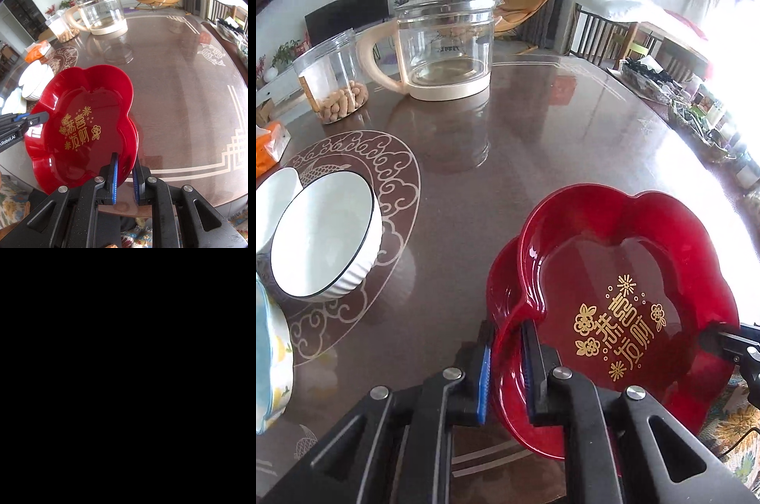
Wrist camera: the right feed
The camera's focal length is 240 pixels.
(1) Is it more than 6.9 cm from the camera to the ribbed white bowl at (323, 241)?
Solution: yes
(2) Roughly how far is the red flower-shaped plate at (621, 295) from the ribbed white bowl at (323, 241) in the actual scene?
Solution: 25.2 cm
(3) Tell me the distance from the viewpoint to the red flower-shaped plate at (621, 295).
Solution: 14.9 cm
(4) distance from camera to the spot at (659, 245)?
Solution: 16.2 cm
